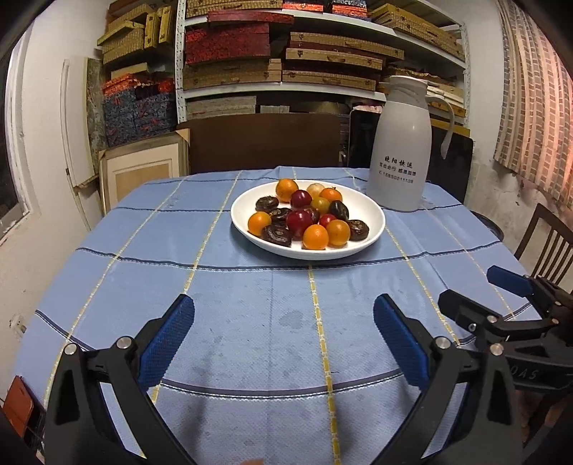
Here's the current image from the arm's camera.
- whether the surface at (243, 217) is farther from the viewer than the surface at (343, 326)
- Yes
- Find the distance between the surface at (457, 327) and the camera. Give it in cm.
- 19.0 cm
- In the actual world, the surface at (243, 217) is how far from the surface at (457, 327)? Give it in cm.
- 36.1 cm
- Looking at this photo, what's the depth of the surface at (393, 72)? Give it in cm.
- 101.3 cm
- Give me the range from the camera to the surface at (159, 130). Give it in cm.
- 106.7 cm
